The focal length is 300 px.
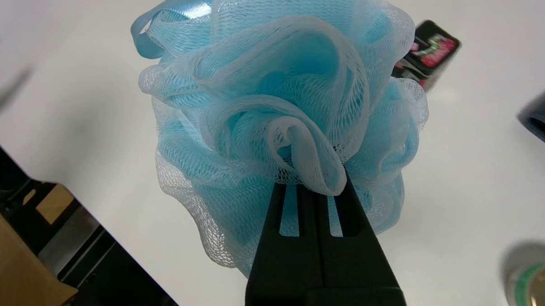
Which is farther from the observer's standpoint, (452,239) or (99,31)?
(99,31)

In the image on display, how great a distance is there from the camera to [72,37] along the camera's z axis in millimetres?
473

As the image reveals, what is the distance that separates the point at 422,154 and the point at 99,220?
395 mm

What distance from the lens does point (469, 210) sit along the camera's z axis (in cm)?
30.8

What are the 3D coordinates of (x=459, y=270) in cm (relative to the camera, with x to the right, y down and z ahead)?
(19.0, 12.1, 29.0)

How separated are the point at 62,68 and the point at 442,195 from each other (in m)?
0.551

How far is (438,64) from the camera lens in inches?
10.93

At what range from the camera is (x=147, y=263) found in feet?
1.099

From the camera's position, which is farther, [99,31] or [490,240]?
[99,31]

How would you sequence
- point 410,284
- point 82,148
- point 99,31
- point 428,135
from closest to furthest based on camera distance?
point 410,284, point 428,135, point 82,148, point 99,31

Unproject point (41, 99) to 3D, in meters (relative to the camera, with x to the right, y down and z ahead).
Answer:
(-0.337, -0.078, 0.438)

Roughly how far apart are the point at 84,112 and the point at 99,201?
137 mm

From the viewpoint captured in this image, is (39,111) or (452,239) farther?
(39,111)

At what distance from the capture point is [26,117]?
16.95 inches

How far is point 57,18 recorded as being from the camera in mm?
491

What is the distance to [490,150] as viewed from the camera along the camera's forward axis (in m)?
0.325

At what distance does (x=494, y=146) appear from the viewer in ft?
1.069

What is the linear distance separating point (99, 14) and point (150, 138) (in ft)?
0.830

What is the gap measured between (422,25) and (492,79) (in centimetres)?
13.7

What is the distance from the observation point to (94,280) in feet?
1.580

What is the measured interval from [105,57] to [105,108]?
0.089 m

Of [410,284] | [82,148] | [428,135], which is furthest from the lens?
[82,148]

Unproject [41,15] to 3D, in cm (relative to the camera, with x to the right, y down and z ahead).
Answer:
(-38.0, -22.6, 49.7)
